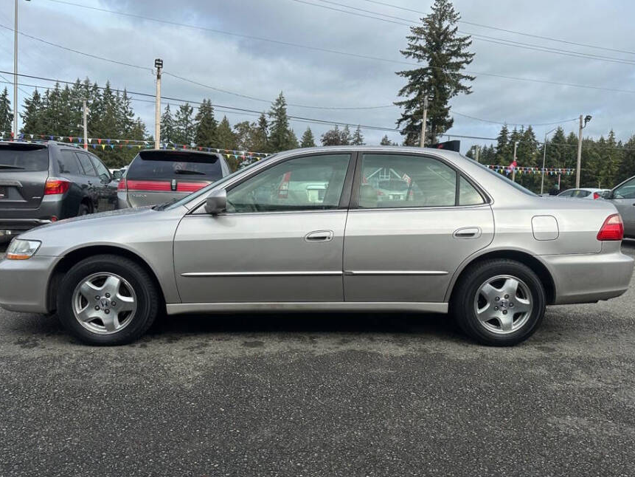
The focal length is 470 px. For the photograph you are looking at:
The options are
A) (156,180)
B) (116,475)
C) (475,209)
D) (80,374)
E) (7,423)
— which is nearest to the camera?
(116,475)

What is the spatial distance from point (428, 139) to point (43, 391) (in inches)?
1776

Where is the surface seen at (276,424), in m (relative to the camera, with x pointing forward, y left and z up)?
(2.46, 0.21, -0.97)

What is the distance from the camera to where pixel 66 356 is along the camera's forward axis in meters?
3.36

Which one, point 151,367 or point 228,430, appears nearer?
point 228,430

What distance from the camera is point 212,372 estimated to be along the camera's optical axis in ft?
10.2

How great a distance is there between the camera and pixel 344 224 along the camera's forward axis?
11.6ft

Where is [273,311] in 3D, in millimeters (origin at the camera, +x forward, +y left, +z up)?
(3577, 335, -550)

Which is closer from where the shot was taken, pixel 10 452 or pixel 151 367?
pixel 10 452

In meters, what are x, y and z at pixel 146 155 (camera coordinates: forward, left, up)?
(7.23, 2.63, 1.28)

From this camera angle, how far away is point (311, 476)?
80.2 inches

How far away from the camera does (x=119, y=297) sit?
138 inches

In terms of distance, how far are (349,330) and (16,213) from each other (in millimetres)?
5721

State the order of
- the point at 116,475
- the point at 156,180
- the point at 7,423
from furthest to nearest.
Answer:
the point at 156,180 > the point at 7,423 > the point at 116,475

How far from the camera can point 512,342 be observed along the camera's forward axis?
3.61 meters

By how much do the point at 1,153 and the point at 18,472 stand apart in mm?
6577

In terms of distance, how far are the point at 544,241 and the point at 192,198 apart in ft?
9.00

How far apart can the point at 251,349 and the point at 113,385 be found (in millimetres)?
975

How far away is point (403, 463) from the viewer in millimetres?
2138

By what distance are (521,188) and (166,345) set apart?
3104 millimetres

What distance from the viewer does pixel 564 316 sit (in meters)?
4.60

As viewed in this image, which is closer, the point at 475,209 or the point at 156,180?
the point at 475,209

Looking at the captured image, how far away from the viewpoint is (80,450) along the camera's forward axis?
7.28 ft
